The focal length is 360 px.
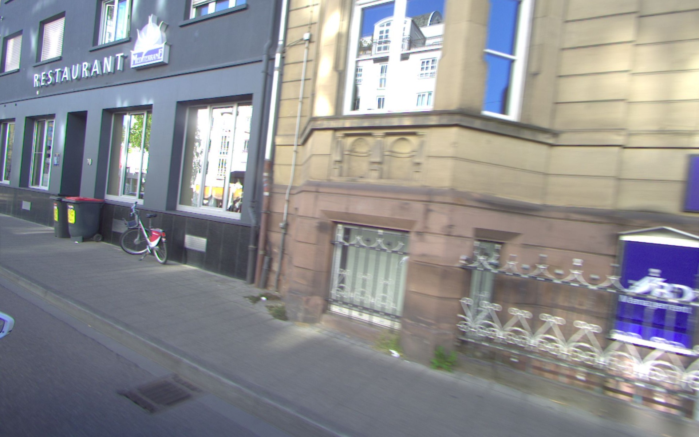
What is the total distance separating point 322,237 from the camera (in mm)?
4650

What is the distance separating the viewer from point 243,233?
6.66 m

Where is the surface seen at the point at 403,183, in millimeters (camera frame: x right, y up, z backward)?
(605, 490, -4121)

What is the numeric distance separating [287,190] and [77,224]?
619 cm

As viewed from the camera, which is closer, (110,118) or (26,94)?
(110,118)

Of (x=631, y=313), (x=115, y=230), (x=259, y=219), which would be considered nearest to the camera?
(x=631, y=313)

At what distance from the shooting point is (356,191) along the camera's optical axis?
4.33m

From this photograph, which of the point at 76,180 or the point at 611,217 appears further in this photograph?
the point at 76,180

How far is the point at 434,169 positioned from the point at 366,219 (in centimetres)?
99

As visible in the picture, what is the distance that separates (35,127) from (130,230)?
8637 mm

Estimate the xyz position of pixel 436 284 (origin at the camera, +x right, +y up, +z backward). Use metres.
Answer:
(0.90, -0.57, -3.78)

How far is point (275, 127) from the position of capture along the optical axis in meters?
6.33

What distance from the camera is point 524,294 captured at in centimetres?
404

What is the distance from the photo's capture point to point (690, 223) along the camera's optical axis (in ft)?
11.7

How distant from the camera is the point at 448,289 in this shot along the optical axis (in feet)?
12.5

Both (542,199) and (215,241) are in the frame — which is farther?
(215,241)

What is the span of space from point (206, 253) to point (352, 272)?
331cm

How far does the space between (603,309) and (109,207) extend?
1038 centimetres

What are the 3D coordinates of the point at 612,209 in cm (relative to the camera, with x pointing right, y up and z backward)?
(284, 20, -390)

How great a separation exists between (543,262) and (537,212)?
1.79 ft

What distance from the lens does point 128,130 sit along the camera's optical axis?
9410 mm

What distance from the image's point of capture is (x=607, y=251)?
12.5 ft

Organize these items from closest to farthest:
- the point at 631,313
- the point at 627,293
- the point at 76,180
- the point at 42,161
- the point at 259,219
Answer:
the point at 627,293 < the point at 631,313 < the point at 259,219 < the point at 76,180 < the point at 42,161
